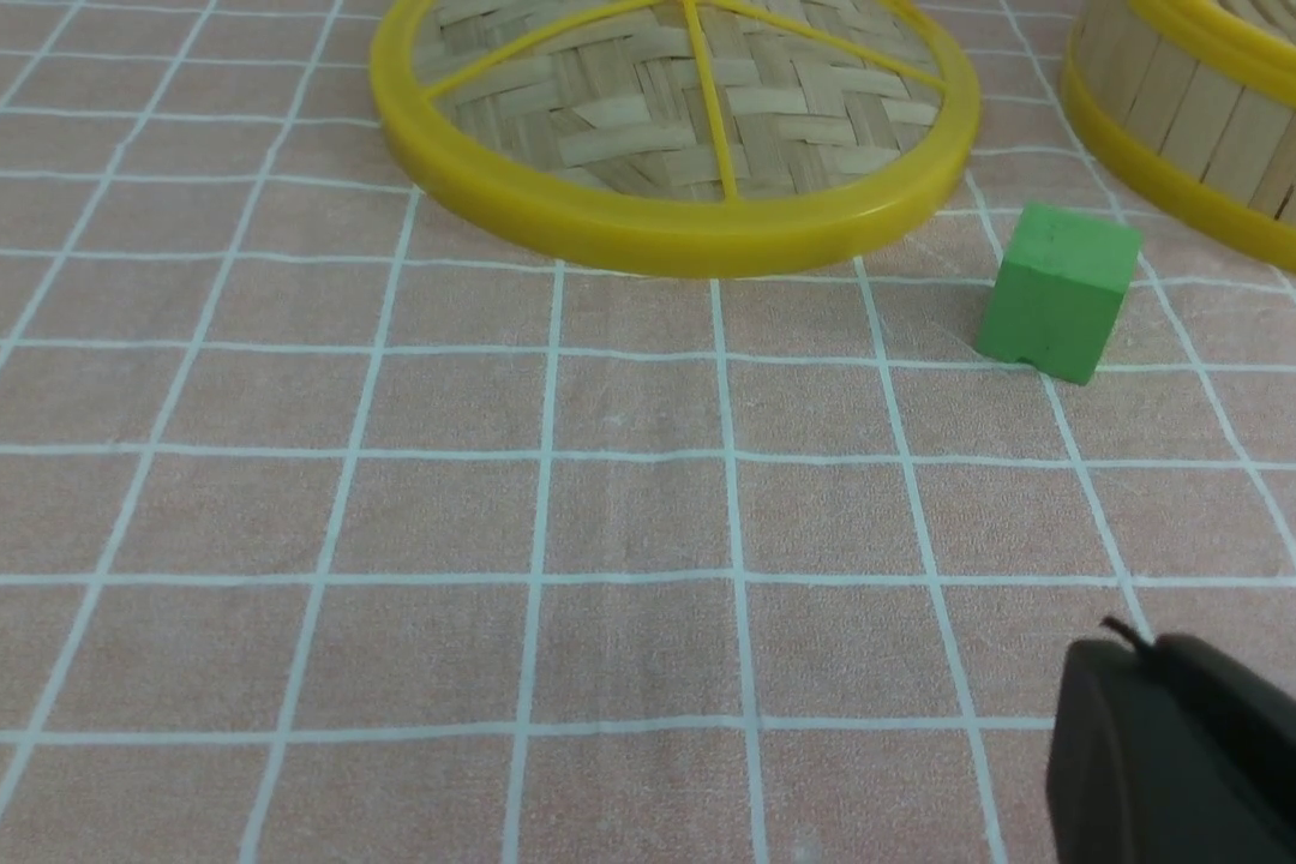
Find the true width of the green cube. 3 centimetres
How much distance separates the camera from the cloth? 27 centimetres
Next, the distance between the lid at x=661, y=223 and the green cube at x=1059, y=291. 12 centimetres
